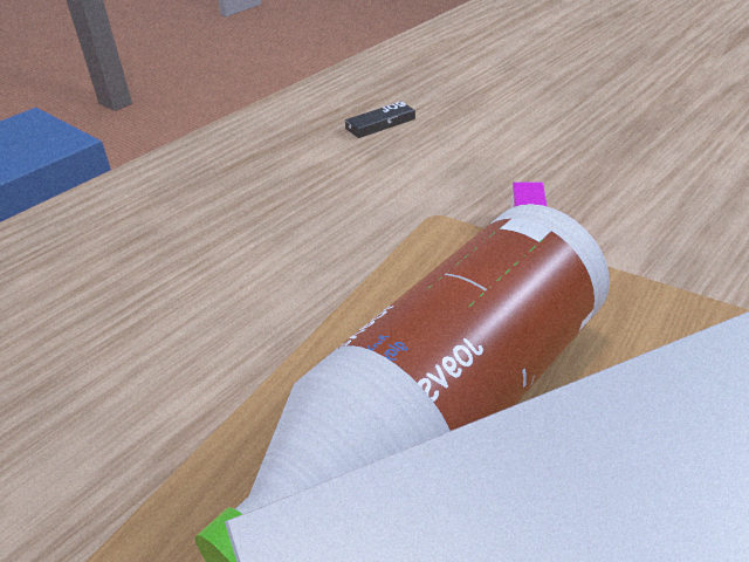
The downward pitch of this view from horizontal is 39 degrees.
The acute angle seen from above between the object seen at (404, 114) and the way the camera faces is 59 degrees.
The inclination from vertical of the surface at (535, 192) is 90 degrees.
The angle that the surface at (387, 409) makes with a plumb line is 65 degrees.
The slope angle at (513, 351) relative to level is 57 degrees.
